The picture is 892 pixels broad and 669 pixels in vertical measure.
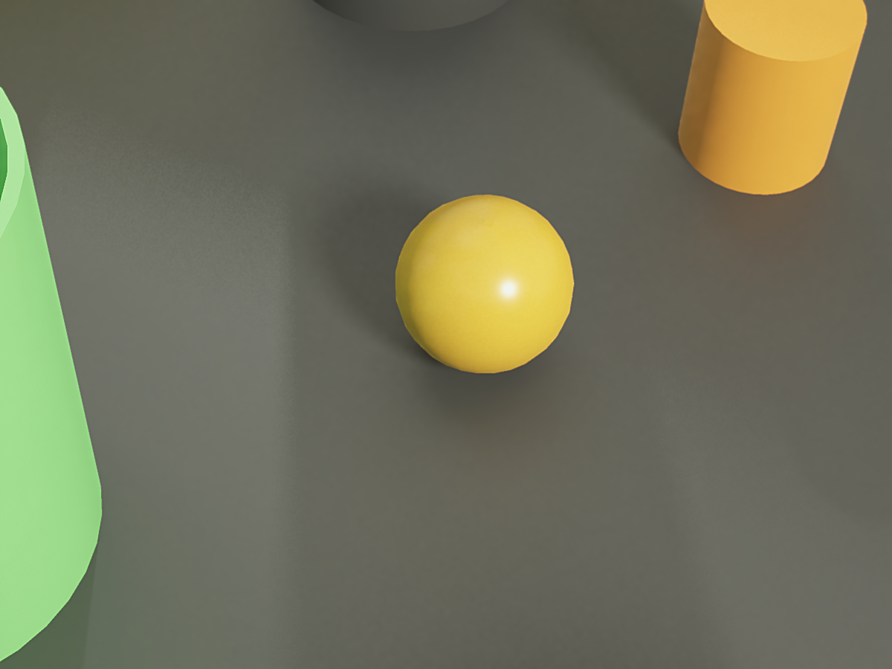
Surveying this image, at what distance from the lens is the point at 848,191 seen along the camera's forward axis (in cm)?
45.7

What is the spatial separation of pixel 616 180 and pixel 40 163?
0.512 feet

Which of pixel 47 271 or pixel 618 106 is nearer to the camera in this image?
pixel 47 271

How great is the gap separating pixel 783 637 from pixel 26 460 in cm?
16.7

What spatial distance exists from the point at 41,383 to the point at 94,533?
64 millimetres

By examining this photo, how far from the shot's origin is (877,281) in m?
0.437

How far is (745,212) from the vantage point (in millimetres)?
451

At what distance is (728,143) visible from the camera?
0.445 meters

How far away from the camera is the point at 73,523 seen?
1.175ft

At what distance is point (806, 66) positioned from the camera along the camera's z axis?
1.377ft

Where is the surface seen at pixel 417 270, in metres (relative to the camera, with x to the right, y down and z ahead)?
(-0.007, -0.015, 0.389)

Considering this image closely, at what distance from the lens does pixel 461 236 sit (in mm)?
385

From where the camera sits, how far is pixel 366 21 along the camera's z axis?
0.492 metres

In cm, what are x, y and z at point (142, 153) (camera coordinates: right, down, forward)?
(-8.3, -4.9, 45.6)

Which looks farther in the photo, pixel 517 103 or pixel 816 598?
pixel 517 103

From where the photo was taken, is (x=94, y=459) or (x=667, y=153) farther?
(x=667, y=153)

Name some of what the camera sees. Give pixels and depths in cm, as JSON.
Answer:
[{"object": "ball", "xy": [484, 284], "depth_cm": 38.1}]

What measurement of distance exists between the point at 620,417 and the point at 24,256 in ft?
0.530
